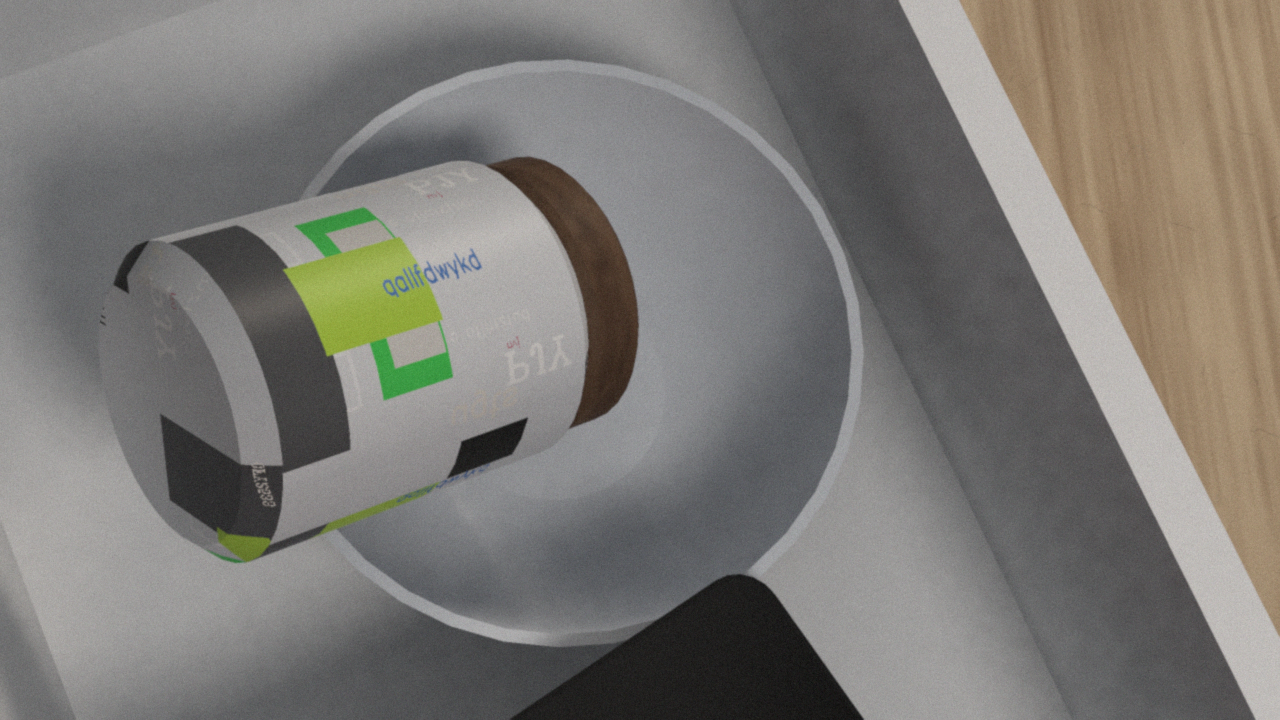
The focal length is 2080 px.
Question: What distance is pixel x=1015, y=448 from the camera at (inches)? Roughly is fine.
Answer: 20

Question: How far away does pixel x=395, y=536 sit from the point where this was shot (inches)? Roughly is fine.
Answer: 20

Question: Farther one, pixel x=390, y=600 or the jar at x=363, y=348?
Answer: pixel x=390, y=600

Question: Is pixel x=660, y=381 more than 50 in from where the picture was taken?
Answer: Nope.

Question: distance from camera to pixel x=187, y=90 (inches)? Roughly is fine.
Answer: 22

Question: Along the viewing direction, how far away is pixel x=861, y=188 (inches)? Roughly is fine.
Answer: 21

Question: I'd like the distance from the camera to pixel x=895, y=505. (Unit: inches) Roughly is fine.
Answer: 22

Question: need distance pixel x=861, y=188 to the jar at x=363, y=348
(Unit: inches) Roughly is fine.
Answer: 6

